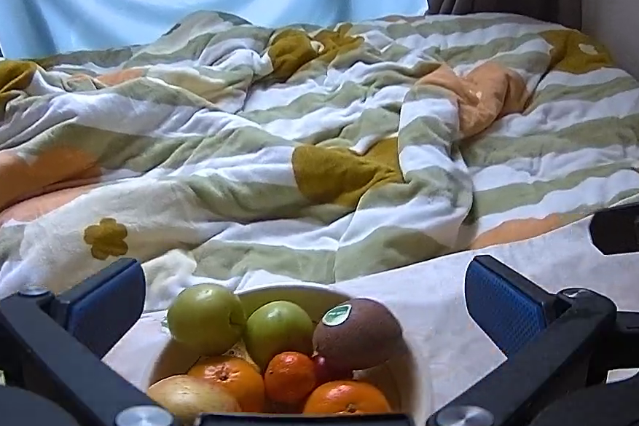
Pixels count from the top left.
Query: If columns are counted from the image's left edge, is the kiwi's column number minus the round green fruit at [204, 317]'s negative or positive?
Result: Positive.
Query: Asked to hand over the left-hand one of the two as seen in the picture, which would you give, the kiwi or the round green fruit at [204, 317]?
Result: The round green fruit.
